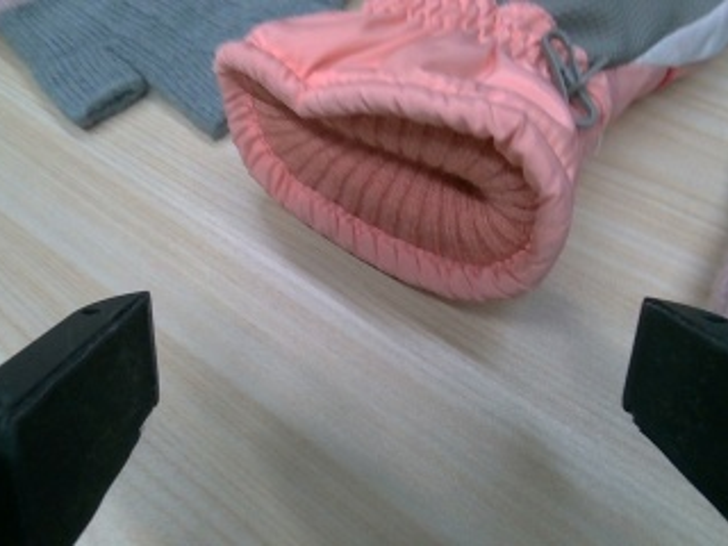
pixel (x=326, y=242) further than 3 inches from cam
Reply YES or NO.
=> YES
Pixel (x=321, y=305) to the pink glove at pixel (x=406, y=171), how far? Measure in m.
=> Looks like 0.042 meters.
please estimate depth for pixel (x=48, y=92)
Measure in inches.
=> Estimated at 6.4 inches.
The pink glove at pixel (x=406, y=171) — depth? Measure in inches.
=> Maybe 4.8 inches.
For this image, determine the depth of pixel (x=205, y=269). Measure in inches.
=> About 5.5 inches.
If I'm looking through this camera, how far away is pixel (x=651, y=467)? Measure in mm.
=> 116 millimeters from the camera.
